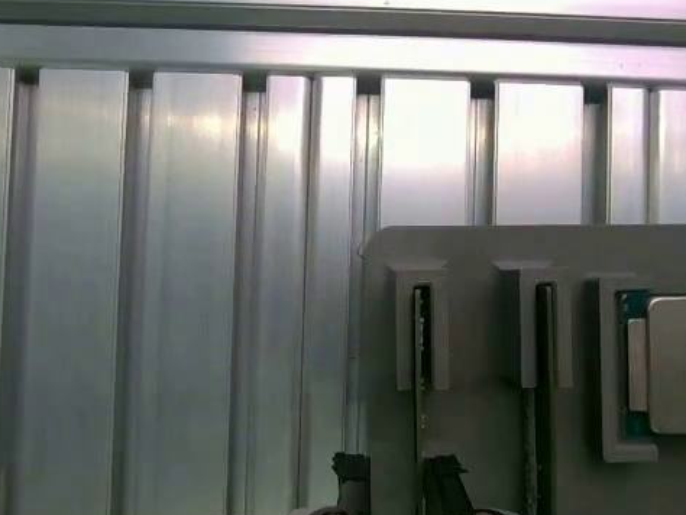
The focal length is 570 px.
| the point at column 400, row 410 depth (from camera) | 18.8 centimetres. |
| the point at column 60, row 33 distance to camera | 20.6 centimetres. |
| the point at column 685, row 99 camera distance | 19.5 centimetres. |
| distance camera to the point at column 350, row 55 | 20.1 centimetres. |
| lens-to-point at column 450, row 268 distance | 18.8 centimetres. |
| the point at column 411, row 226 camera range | 19.1 centimetres. |
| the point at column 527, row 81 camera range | 19.8 centimetres. |
